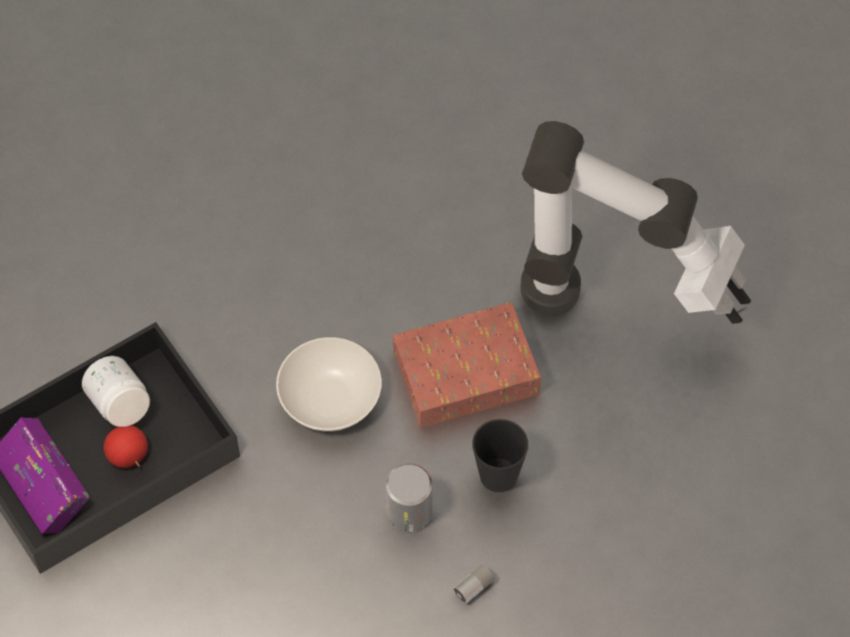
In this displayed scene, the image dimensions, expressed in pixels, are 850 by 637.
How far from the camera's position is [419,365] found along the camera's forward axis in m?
3.92

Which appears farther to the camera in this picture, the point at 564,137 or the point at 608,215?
the point at 608,215

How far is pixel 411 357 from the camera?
12.870ft

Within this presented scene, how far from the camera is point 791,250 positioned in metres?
4.09

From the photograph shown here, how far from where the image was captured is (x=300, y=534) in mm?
3829

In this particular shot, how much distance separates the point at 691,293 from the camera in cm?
382.4

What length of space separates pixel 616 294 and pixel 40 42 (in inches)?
46.13

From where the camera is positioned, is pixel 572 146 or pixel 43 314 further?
pixel 43 314

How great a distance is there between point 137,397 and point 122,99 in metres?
0.68

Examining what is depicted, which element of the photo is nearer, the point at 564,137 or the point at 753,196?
the point at 564,137

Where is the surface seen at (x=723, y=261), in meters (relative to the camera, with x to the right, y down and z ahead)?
(0.491, -0.093, 3.859)

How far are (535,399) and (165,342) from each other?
24.72 inches

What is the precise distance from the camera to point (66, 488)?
377.3 cm

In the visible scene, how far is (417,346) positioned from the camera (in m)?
3.93

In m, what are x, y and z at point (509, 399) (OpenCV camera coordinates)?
(0.141, 0.136, 3.935)

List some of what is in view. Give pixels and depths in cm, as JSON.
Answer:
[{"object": "box", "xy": [466, 364], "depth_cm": 391.5}, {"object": "battery", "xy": [473, 583], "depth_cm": 374.9}]

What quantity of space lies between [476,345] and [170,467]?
21.60 inches

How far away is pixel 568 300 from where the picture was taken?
4.01 m
